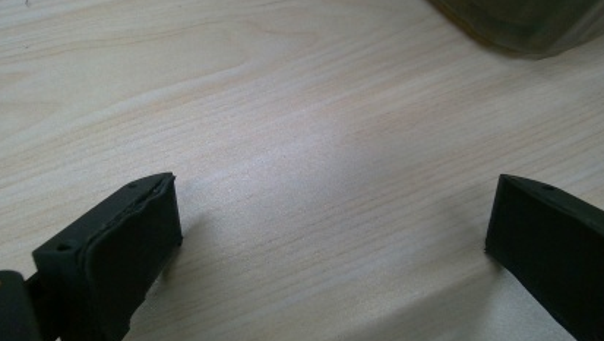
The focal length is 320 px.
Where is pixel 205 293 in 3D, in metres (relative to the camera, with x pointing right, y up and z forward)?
(-0.028, -0.035, 0.091)

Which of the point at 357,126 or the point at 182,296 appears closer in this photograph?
the point at 182,296

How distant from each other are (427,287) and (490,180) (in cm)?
4.3

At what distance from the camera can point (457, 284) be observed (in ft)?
0.30

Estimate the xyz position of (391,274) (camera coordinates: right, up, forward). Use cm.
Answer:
(2.6, -3.1, 9.3)

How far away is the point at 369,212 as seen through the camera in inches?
3.98

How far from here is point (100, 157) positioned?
11.0 centimetres

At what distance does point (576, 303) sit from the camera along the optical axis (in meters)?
0.06

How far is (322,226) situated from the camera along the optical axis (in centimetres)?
9.9

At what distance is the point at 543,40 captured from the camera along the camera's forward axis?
127mm

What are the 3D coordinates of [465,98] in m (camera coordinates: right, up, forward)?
(0.063, 0.027, 0.121)

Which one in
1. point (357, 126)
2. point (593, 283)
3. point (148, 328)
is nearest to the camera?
point (593, 283)

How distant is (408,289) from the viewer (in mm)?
91

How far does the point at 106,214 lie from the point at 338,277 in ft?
0.20

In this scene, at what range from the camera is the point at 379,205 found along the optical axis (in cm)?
10.2

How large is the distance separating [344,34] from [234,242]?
3.82 inches

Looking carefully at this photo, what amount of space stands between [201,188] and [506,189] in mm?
89

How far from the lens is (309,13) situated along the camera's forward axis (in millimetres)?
141

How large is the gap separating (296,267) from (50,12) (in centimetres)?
15.7

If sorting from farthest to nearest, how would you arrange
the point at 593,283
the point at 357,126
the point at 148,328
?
the point at 357,126
the point at 148,328
the point at 593,283

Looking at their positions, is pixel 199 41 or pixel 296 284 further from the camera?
pixel 199 41

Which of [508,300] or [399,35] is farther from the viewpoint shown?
[399,35]

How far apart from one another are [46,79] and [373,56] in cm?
13.2
